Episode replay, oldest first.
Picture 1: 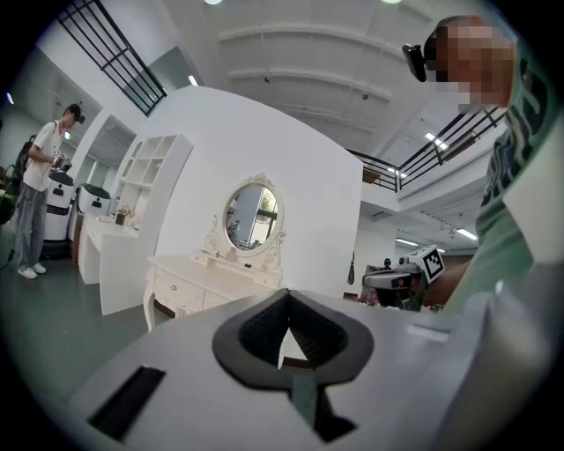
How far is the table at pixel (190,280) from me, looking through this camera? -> ~0.62 m
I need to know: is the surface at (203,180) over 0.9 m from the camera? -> Yes
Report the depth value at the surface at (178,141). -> ~1.11 m
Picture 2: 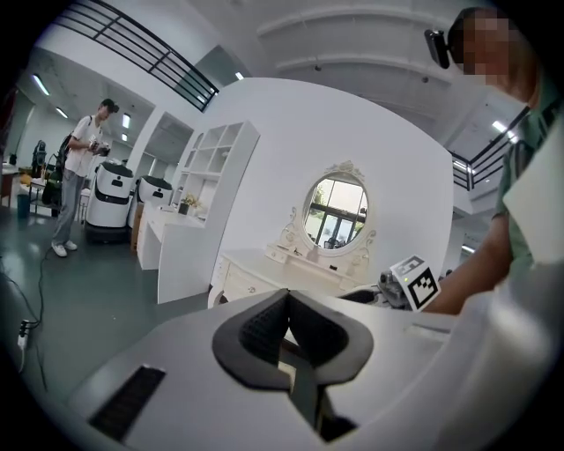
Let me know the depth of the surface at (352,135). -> ~0.96 m
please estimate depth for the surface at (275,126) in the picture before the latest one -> ~1.29 m
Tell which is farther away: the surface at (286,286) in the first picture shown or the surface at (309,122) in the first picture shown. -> The surface at (309,122) in the first picture shown
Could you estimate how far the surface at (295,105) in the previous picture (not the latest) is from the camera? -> ~4.42 m
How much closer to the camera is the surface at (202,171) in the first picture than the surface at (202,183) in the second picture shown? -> 0.42 m
